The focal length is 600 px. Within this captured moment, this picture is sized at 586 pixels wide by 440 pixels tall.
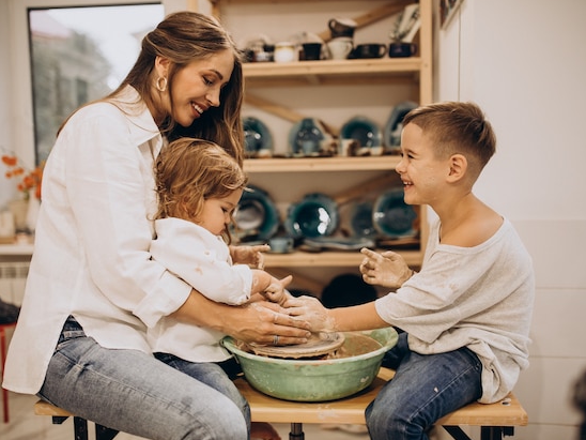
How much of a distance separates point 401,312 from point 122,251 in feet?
2.20

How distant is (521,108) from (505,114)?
0.18 feet

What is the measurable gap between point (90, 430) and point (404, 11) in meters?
2.60

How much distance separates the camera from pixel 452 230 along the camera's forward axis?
1486 mm

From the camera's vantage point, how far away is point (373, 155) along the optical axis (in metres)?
2.97

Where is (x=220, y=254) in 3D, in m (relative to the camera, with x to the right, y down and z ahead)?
(-0.18, 0.09, 1.51)

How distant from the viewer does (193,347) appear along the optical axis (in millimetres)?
1487

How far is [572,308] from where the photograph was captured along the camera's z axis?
2.01 meters

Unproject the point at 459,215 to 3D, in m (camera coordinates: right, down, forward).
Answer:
(0.42, -0.01, 1.50)

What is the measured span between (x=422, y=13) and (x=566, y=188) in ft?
4.17

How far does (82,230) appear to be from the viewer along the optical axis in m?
1.39

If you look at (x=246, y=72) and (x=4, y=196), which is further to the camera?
(x=4, y=196)

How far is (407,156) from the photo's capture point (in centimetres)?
155

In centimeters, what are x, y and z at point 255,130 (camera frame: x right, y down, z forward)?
(-21, -50, 330)

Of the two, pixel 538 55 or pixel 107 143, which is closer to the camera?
pixel 107 143

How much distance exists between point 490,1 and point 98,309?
1.60 meters

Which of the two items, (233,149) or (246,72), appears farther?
(246,72)

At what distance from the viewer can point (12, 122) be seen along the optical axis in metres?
3.77

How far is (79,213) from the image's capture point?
1.38 m

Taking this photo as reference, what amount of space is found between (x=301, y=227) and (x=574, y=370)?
1.65 meters

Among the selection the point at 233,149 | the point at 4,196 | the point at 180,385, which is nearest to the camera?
the point at 180,385

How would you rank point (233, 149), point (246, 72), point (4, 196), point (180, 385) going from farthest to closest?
1. point (4, 196)
2. point (246, 72)
3. point (233, 149)
4. point (180, 385)

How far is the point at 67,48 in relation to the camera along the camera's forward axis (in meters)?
3.76
